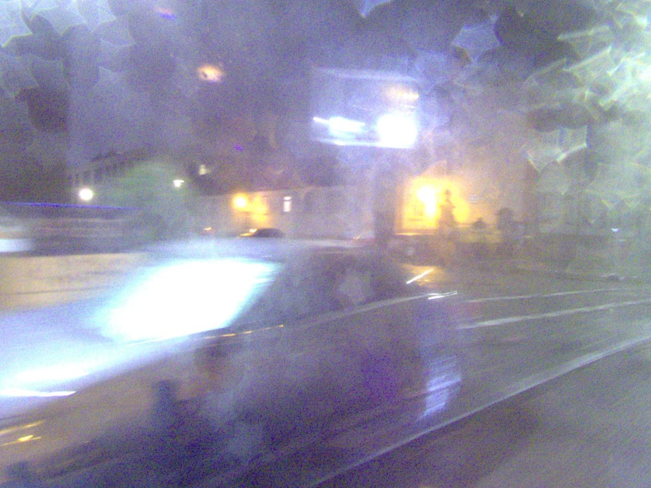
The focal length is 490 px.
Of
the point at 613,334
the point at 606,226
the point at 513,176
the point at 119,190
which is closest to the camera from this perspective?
the point at 613,334

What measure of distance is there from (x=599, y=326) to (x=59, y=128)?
42325 millimetres

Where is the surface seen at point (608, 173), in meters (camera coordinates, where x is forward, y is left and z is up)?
(41.79, -22.97, 5.55)

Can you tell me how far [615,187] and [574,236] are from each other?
9334mm

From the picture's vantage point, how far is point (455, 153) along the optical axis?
3601cm

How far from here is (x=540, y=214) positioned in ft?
106

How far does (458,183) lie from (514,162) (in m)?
4.15

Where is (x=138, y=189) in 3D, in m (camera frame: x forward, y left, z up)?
(9.80, 3.84, 1.09)

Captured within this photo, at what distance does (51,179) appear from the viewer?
32.6 m

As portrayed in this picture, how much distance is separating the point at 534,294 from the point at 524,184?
2160 centimetres

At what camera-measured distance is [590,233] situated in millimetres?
38636

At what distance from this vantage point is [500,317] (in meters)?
9.16

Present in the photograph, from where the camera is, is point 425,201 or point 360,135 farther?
point 425,201

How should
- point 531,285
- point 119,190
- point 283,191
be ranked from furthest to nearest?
point 283,191 → point 531,285 → point 119,190

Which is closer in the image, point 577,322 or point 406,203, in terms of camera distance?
point 577,322

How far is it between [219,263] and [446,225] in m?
23.0

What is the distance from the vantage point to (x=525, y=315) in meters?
9.49

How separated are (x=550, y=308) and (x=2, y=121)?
41.2 m

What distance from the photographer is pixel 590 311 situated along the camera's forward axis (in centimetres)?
1050

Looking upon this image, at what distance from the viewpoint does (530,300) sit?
11528 millimetres

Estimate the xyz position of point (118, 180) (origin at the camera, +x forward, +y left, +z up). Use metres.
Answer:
(9.88, 4.31, 1.28)

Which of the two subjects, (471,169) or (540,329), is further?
(471,169)

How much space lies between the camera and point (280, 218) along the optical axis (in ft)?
165
